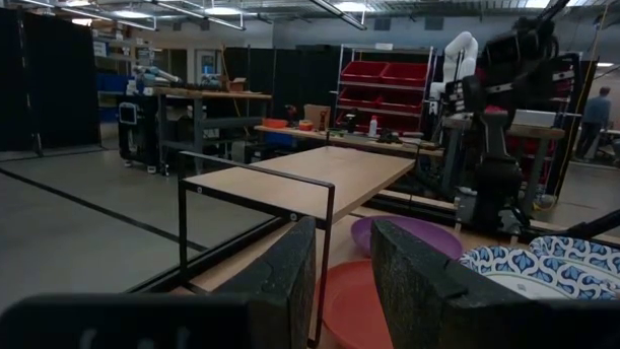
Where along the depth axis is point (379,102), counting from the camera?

approx. 3.64 m

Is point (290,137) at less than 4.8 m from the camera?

yes

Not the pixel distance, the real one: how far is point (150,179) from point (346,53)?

approx. 2.66 m

